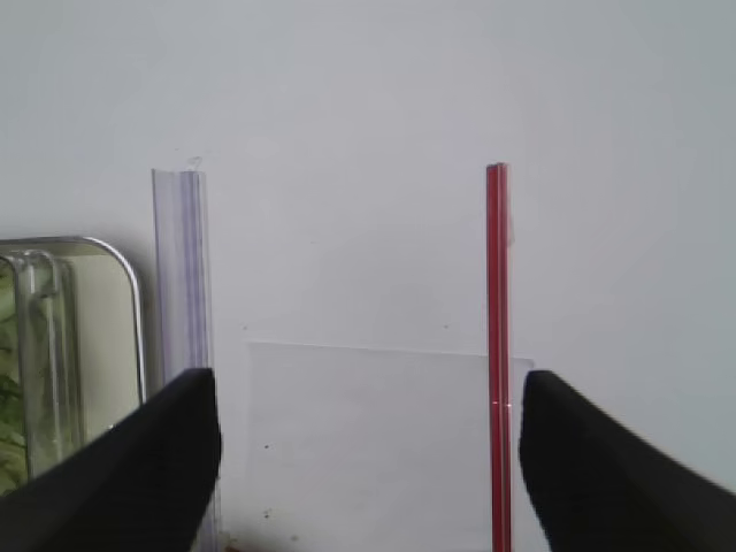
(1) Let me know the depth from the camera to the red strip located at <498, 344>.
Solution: 30.5 centimetres.
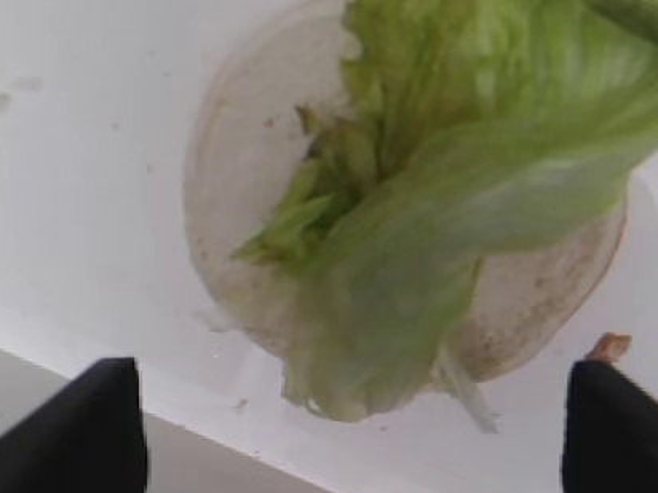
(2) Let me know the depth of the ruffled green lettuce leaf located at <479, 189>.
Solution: 13.1 centimetres.
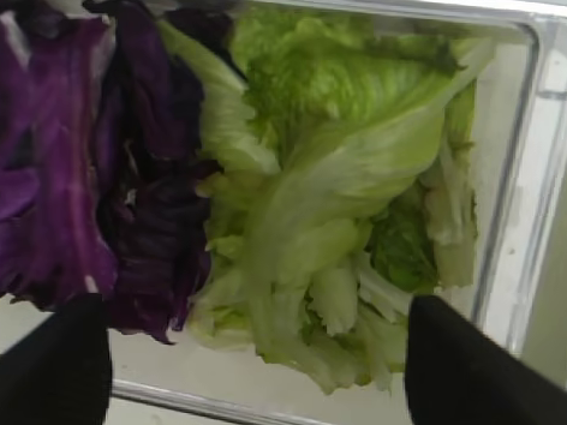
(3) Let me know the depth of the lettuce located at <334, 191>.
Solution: 17.2 centimetres.
